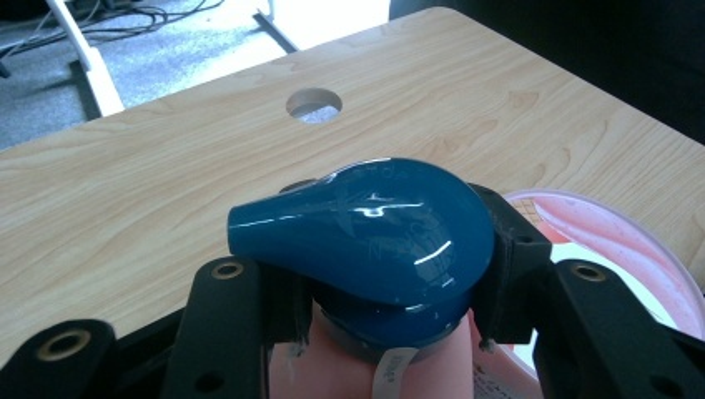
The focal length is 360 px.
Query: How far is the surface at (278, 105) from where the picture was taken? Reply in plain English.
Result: The surface at (278, 105) sits 32.0 cm from the camera.
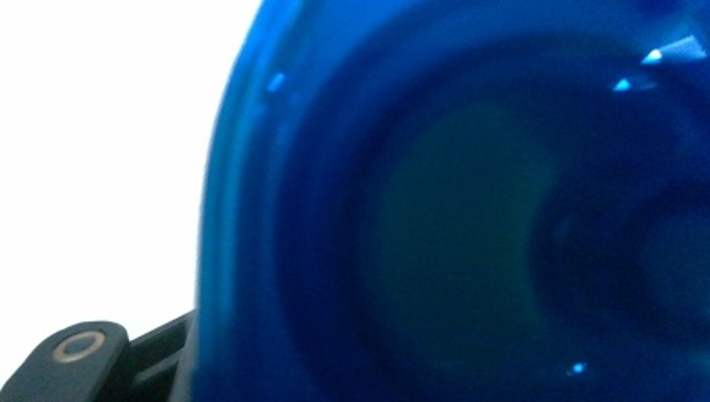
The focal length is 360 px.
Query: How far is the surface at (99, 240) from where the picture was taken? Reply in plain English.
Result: The surface at (99, 240) sits 18.9 cm from the camera.
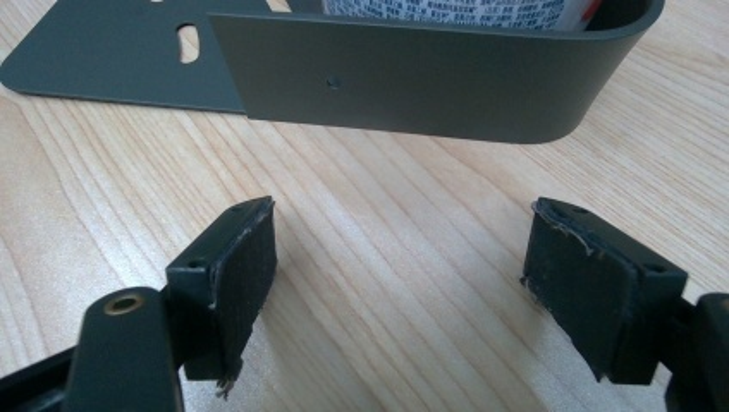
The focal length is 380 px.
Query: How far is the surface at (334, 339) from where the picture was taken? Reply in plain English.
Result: The surface at (334, 339) sits 9.6 cm from the camera.
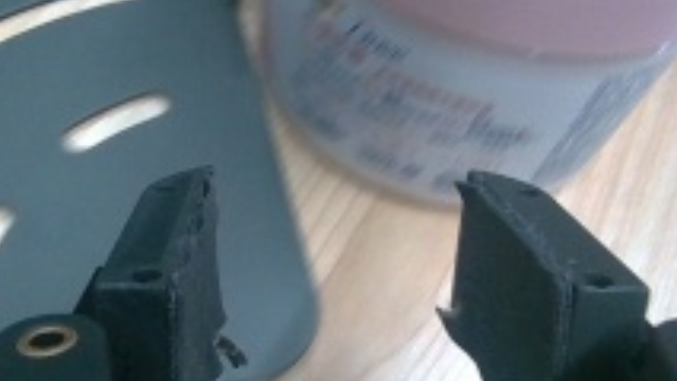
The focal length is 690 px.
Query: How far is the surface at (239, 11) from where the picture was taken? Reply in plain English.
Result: The surface at (239, 11) sits 18.7 cm from the camera.
